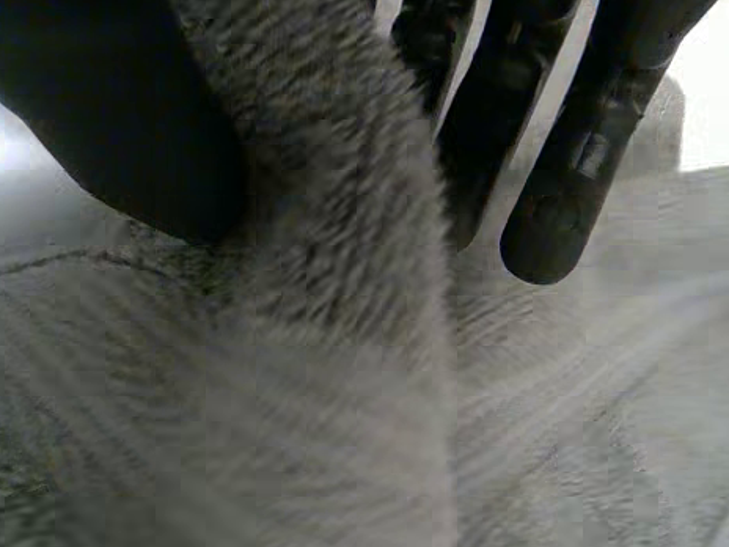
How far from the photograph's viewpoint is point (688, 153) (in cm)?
32.0

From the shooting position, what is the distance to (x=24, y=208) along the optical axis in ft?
0.428

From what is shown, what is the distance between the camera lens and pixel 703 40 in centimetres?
40.2

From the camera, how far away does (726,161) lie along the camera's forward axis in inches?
13.59

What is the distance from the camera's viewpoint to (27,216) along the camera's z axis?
0.425 feet
